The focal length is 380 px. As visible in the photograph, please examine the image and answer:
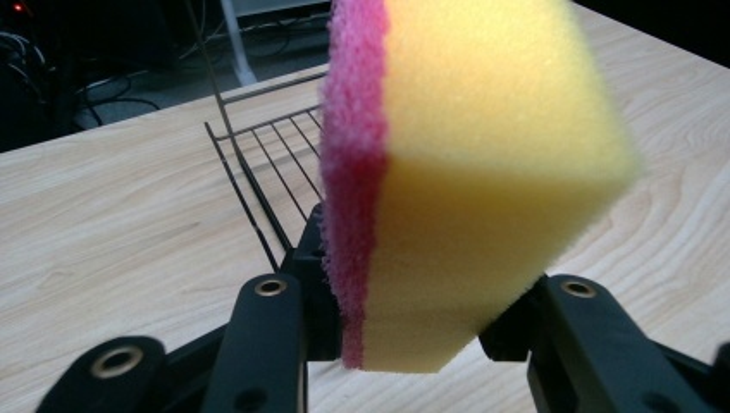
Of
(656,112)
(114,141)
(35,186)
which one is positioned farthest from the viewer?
(656,112)

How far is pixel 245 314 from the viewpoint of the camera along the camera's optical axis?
0.211ft

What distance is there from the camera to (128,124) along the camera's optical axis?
0.377 metres

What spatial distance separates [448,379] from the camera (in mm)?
225

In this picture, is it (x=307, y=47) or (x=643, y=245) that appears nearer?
(x=643, y=245)

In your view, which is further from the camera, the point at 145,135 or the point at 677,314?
the point at 145,135

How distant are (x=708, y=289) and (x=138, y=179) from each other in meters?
0.456

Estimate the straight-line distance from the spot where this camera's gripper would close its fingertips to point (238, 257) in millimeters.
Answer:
198

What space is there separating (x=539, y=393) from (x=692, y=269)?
0.957ft

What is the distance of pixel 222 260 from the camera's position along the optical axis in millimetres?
277

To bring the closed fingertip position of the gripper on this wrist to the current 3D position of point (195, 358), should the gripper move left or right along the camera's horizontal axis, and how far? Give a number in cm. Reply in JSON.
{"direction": "left", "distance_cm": 3.9}

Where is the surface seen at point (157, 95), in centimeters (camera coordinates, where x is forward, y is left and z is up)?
(151.0, 84.5, 45.3)

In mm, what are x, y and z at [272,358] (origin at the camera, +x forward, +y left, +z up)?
(55, 14, -22)

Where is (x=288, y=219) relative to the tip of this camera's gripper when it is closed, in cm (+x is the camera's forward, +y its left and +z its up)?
(18.8, 7.2, -0.3)

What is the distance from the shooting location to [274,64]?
1.659 m

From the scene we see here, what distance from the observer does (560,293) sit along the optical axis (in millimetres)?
71

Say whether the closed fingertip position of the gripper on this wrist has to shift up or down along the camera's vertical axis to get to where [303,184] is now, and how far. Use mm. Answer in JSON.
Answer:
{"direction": "up", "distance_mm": 27}

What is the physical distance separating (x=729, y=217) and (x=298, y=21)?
6.558 ft

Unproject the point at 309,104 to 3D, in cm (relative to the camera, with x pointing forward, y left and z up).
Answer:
(40.4, 6.1, 11.1)

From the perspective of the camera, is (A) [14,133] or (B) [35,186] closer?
(B) [35,186]

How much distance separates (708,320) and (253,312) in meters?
0.315

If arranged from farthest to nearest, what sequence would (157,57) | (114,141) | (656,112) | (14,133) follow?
(157,57)
(14,133)
(656,112)
(114,141)

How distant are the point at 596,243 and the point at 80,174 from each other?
1.444 ft

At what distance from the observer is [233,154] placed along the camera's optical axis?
351 millimetres

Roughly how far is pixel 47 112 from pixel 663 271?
1.625 m

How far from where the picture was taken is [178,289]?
261 millimetres

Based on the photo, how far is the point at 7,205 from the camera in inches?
12.09
